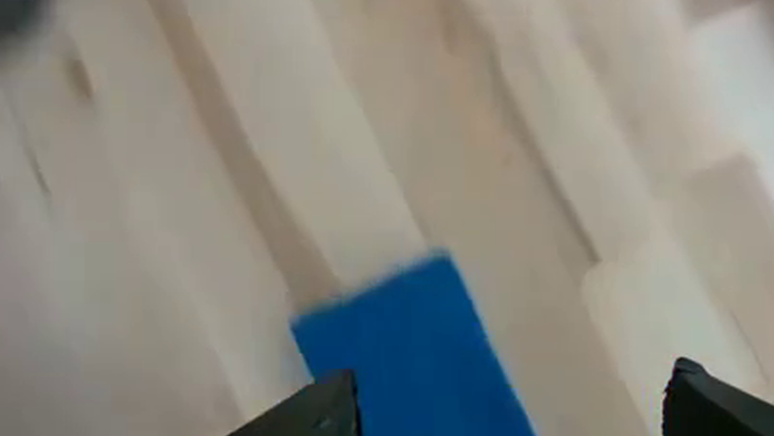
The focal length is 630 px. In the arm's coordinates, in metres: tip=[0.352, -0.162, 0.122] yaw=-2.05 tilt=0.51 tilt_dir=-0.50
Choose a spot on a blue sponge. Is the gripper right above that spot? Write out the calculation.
Blue sponge: pixel (436, 421)
Where the gripper would land: (487, 398)
Offset right in the picture ≈ -0.018 m
Offset up in the picture ≈ -0.008 m
Picture right, in the arm's axes = (cos(yaw), sin(yaw)) = (cos(-2.05), sin(-2.05)) = (-0.461, -0.887)
Picture up, in the arm's axes = (-sin(yaw), cos(yaw)) = (0.887, -0.461)
Move = offset right · picture right + offset up · picture up = -0.018 · (-0.461, -0.887) + (-0.008) · (0.887, -0.461) = (0.001, 0.020) m
Goal = tip + move = (0.352, -0.162) + (0.001, 0.020) = (0.353, -0.142) m
Length of the move = √(0.001² + 0.020²) = 0.02002 m
Lined up (within 0.02 m)? 0.02002 ≥ 0.02, so no
